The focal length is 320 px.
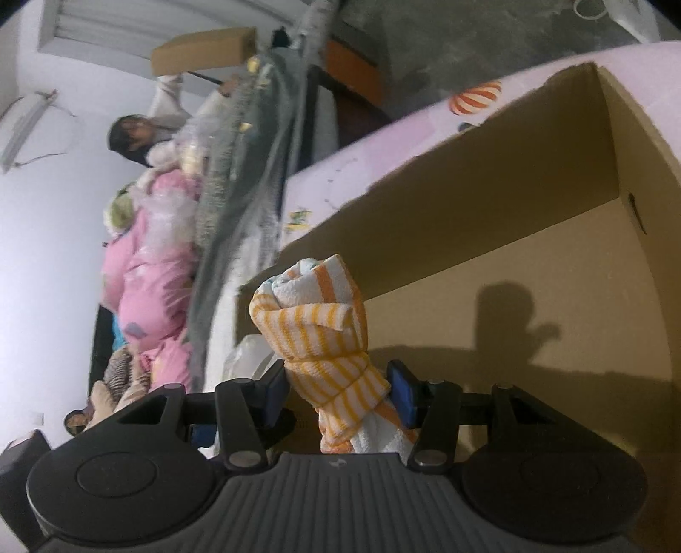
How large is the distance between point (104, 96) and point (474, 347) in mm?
3153

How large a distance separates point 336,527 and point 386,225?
0.178m

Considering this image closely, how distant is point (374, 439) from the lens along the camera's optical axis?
116 millimetres

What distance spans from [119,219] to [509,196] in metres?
0.944

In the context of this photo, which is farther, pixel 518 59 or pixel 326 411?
pixel 518 59

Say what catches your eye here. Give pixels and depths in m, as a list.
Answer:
- towel [315, 314]: 0.109 m

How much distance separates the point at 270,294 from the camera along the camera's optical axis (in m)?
0.120

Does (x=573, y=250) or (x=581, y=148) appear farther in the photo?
(x=573, y=250)

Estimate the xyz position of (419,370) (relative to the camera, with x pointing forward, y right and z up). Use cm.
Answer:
(23.7, 6.2, -6.2)

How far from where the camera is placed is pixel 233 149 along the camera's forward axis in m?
0.572

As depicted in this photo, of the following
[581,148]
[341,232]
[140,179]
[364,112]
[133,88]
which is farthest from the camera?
[133,88]

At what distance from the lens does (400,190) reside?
164 millimetres

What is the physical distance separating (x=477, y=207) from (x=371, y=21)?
1961 mm

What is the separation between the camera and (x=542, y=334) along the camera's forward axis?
169mm

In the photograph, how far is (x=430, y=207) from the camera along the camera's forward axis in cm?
17.6

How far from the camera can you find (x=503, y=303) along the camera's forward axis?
195 mm

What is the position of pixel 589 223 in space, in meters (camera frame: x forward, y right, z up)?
(0.152, 0.158, 0.043)

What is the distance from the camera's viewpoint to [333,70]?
0.975 meters
